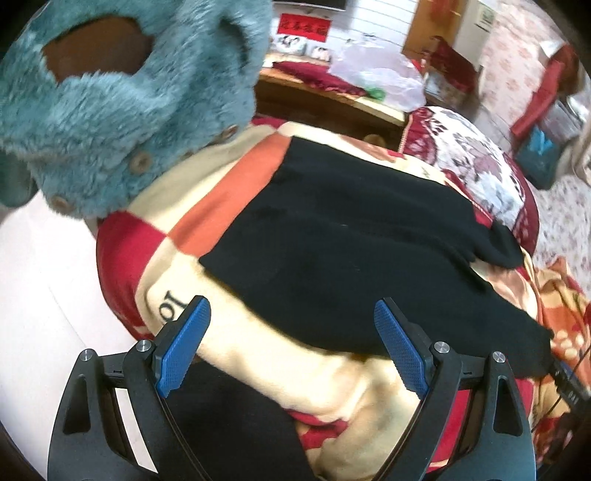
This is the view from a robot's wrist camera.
the point at (473, 215) or the point at (370, 328) nearer to camera
Reply in plain English.
The point at (370, 328) is in front.
How far is the point at (110, 238) from where the picture was taken? Reply in plain English.
About 17.0 cm.
Find the distance between the point at (288, 133) and the camera. Reply in plain English.
It's about 35.1 cm away.
The point at (473, 215) from the point at (446, 219), distance? Reply in plain English.
Just about 10.1 cm.
Can you tell if the point at (250, 323) is more than 32 cm away from the camera?
no
If I drew a straight line from the point at (370, 328) to the point at (110, 238), how long would it be? Reply in plain English.
Somewhere around 24.6 cm.
The point at (288, 133) from the point at (133, 190), distance? Reply in plain English.
My estimate is 25.9 cm.
The point at (446, 219) is how far from the camera? Reply in plain English.
It's about 23.9 cm away.
